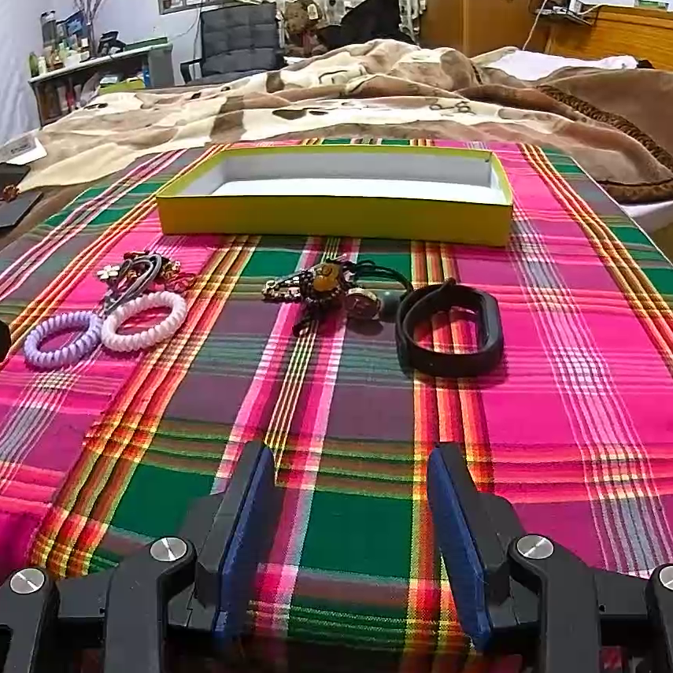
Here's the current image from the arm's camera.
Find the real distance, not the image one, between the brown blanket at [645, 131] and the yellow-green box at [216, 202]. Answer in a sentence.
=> A straight line from the brown blanket at [645, 131] to the yellow-green box at [216, 202] would be 88.2 cm long.
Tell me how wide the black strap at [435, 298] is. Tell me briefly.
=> Width-wise, the black strap at [435, 298] comes in at 5.2 cm.
